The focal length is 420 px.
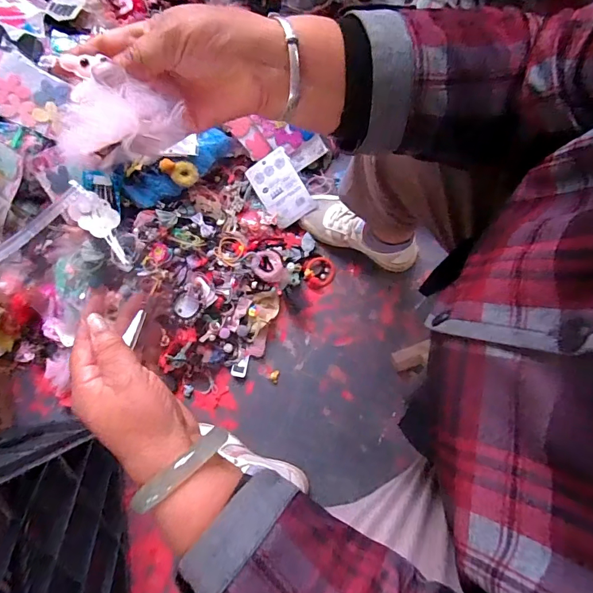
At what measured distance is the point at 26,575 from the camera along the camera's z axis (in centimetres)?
47.4

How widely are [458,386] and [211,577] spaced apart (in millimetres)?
187

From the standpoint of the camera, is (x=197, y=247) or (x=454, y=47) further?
(x=197, y=247)

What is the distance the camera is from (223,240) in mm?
783

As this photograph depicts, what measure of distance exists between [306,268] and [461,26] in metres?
0.56

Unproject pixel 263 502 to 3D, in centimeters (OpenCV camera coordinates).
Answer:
(-2.2, 12.8, 27.3)

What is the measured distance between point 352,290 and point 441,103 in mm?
556

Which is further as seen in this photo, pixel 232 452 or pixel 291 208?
pixel 291 208

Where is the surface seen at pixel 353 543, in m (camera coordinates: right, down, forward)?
(0.037, 0.164, 0.296)

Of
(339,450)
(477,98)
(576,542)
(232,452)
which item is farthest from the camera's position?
(339,450)

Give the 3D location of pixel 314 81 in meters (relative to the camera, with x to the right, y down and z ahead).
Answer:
(0.012, -0.143, 0.268)

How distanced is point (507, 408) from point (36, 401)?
32.69 inches

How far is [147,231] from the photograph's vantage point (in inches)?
29.35

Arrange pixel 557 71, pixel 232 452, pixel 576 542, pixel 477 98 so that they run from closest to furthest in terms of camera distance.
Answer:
pixel 576 542, pixel 557 71, pixel 477 98, pixel 232 452

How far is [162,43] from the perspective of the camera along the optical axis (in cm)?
23.3

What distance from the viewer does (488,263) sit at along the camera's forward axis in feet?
0.89

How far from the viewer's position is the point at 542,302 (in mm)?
233

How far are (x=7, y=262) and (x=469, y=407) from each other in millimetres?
818

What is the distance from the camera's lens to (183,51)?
24.0cm

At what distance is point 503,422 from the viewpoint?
0.817 feet

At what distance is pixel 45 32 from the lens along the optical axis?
65.9 cm

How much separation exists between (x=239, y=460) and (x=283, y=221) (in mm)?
440

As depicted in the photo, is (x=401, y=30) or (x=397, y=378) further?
(x=397, y=378)
